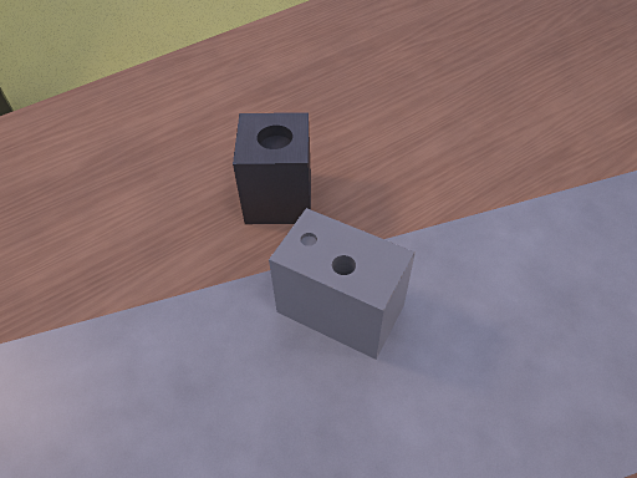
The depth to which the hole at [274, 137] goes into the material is 1.2 centimeters.
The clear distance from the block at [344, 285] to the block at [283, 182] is 4.6 centimeters.
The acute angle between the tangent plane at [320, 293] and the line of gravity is 0°.
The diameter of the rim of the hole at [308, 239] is 1.2 centimeters.
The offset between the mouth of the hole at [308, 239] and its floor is 0.4 centimeters.
